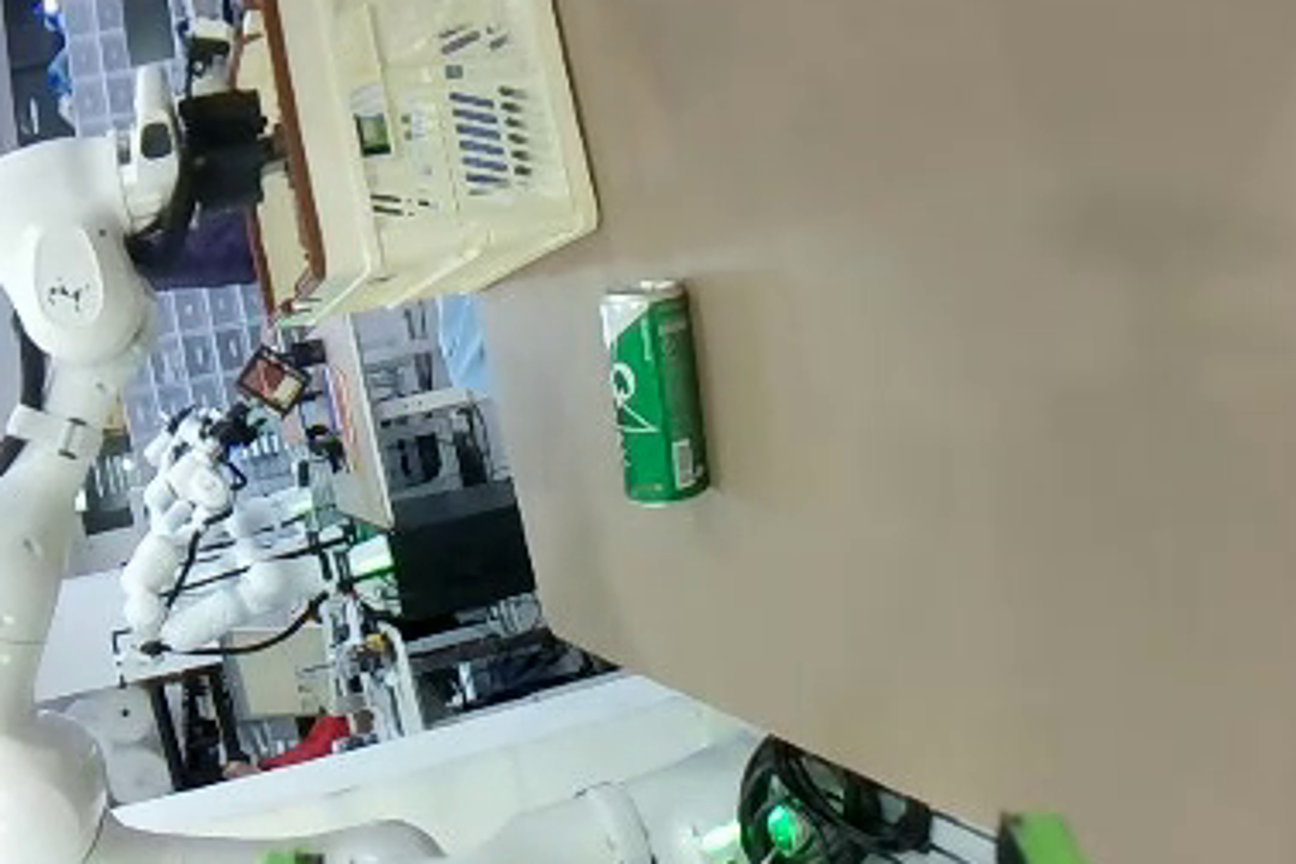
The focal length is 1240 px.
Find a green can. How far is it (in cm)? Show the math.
Position in the image: (642, 320)
Edges: (642, 282), (672, 503)
Size in the image = √((672 − 642)² + (503 − 282)²) = 223 px
True size ≈ 13.3 cm
Depth = focal length × true size ÷ size in the image = 1240 × 13.3 ÷ 223 = 74.0 cm
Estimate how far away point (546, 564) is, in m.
1.18
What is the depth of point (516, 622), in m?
3.78
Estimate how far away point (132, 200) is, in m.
0.88
